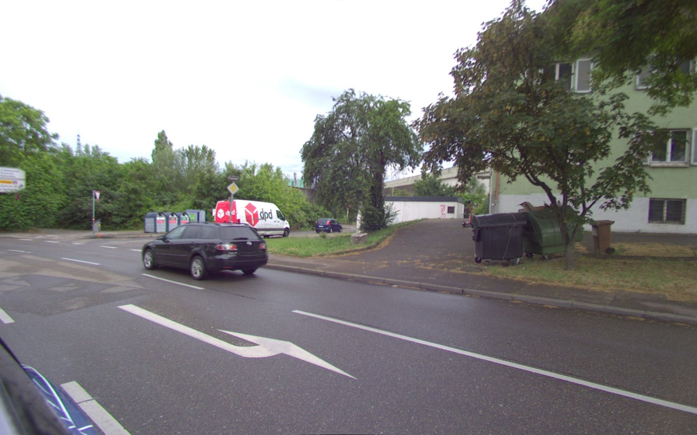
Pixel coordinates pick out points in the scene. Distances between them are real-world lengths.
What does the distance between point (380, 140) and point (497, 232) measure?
7.93m

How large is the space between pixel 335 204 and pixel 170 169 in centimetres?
3436

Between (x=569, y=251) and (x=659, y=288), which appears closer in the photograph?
(x=659, y=288)

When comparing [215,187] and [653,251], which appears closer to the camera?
[653,251]

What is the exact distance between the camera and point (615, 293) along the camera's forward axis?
22.9ft

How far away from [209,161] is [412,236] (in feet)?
113

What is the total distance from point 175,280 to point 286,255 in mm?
2972

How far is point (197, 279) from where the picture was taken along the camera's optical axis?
9309 millimetres

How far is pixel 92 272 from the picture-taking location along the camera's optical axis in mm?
10119

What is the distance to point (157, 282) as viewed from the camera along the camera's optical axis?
8844mm

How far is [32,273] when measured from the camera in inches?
391

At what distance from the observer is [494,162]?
11629mm

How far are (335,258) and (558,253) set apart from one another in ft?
22.3

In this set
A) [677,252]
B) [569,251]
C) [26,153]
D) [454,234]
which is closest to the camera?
[569,251]

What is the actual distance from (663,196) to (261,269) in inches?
597

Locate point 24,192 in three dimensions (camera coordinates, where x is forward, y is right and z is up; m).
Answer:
(27.74, -24.43, 1.79)

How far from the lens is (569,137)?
8.36 meters

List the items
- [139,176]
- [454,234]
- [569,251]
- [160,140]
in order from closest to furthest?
[569,251] → [454,234] → [139,176] → [160,140]

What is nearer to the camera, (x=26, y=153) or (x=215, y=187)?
(x=26, y=153)

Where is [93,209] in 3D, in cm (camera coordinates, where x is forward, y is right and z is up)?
(3430, -2362, 60)

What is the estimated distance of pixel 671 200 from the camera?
45.2 feet

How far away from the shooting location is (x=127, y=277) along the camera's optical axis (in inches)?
372

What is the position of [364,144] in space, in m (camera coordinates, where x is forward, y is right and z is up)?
(17.75, 1.06, 3.44)
